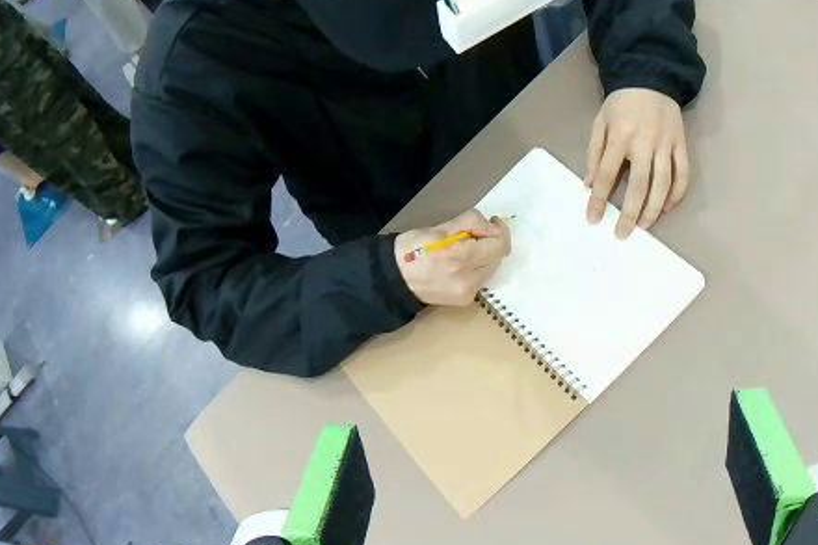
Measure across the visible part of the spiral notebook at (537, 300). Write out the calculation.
Real size ≈ 26.6 cm
Edges: (400, 438), (614, 224)
Apparent size = √((614 − 400)² + (438 − 224)²) = 303 px
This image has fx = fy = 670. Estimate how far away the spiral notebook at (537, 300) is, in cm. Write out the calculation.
Distance from the camera = focal length × real size ÷ apparent size = 670 × 26.6 ÷ 303 = 58.8 cm
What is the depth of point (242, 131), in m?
0.594
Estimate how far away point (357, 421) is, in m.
0.580
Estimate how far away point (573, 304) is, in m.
0.569
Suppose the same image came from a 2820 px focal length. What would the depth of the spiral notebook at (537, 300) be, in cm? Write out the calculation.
Distance from the camera = focal length × real size ÷ apparent size = 2820 × 26.6 ÷ 303 = 247.6 cm
